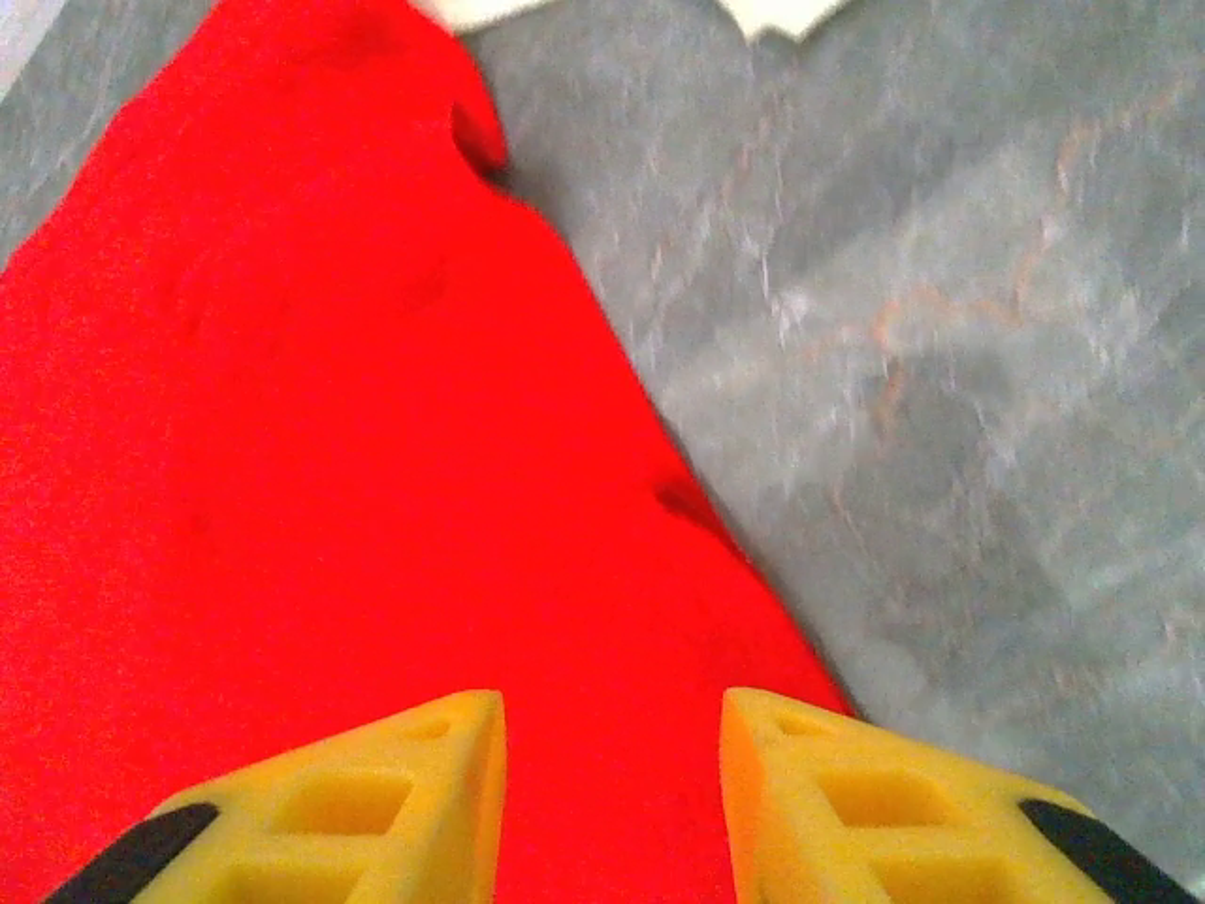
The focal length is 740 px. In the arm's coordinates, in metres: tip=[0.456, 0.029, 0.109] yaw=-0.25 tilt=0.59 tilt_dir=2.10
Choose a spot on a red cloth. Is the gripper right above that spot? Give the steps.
Red cloth: pixel (341, 469)
Where the gripper would land: (770, 581)
Offset right in the image ≈ -0.125 m
Offset up in the image ≈ 0.023 m
Image right, in the arm's axes = (cos(yaw), sin(yaw)) = (cos(-0.25), sin(-0.25)) = (0.969, -0.247)
Image up, in the arm's axes = (-sin(yaw), cos(yaw)) = (0.247, 0.969)
Move = offset right × image right + offset up × image up = -0.125 × (0.969, -0.247) + 0.023 × (0.247, 0.969) = (-0.115, 0.053) m
Goal = tip + move = (0.456, 0.029) + (-0.115, 0.053) = (0.341, 0.082) m
Distance to move = √((-0.115)² + 0.053²) = 0.127 m
Lined up (within 0.02 m)? 0.127 ≥ 0.02, so no
